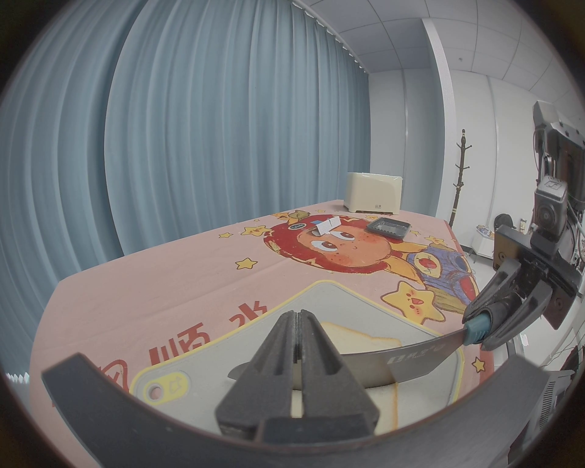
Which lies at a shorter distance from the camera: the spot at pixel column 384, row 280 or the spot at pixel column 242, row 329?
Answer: The spot at pixel column 242, row 329
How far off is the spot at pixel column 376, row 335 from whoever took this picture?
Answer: 0.125 m
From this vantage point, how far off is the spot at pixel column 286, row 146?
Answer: 1.140 m
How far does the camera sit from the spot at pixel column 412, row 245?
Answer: 0.321 m
